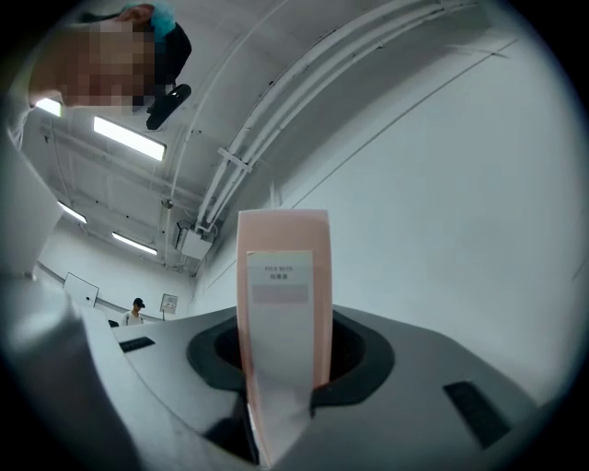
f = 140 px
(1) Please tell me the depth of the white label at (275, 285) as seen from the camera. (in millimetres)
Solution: 68 mm.
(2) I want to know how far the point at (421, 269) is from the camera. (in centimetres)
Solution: 35.9 cm.
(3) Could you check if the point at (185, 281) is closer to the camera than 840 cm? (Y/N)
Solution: Y.
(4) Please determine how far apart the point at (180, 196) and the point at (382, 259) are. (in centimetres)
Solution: 314.0 cm.
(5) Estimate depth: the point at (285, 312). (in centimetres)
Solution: 6.5 cm.
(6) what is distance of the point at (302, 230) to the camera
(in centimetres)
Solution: 7.4 cm.
